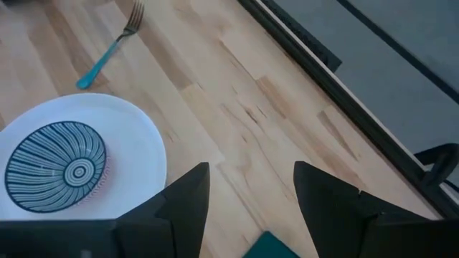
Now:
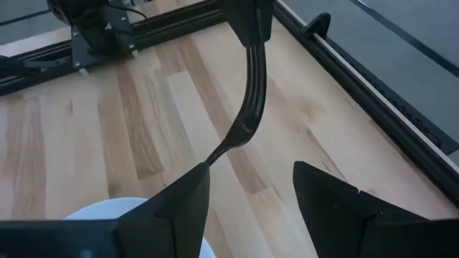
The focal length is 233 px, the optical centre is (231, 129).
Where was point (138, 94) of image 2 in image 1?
[71, 26]
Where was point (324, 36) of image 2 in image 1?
out of view
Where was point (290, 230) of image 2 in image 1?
[211, 106]
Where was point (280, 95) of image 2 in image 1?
[198, 18]
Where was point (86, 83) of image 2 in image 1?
[10, 18]
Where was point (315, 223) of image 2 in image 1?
on the gripper
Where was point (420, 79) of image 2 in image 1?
[332, 18]
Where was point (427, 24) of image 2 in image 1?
out of view
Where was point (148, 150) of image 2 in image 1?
[92, 69]
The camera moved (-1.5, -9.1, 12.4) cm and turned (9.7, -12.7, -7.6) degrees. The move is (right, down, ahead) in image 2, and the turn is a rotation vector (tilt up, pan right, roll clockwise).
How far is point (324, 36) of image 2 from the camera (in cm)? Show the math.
Same point in image 1: out of view, so can't triangulate
Estimated depth ≈ 46.3 cm
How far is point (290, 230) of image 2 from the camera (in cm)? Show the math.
Same point in image 1: (211, 106)
Lens distortion: small
Corrected for the turn = (211, 106) rotated by (-9.7, 12.7, 7.6) degrees = (263, 147)
Parallax in y = 147 − 230 = -83 px
Pixels from centre = 147 − 129 = 18 px
Depth = (focal length × move down − pixels from centre × move ahead) / parallax = (233 × (-9.1) − 18 × 12.4) / (-83) = (-2120.3 − 223.2) / (-83) = -2343.5 / (-83) = 28.2 cm
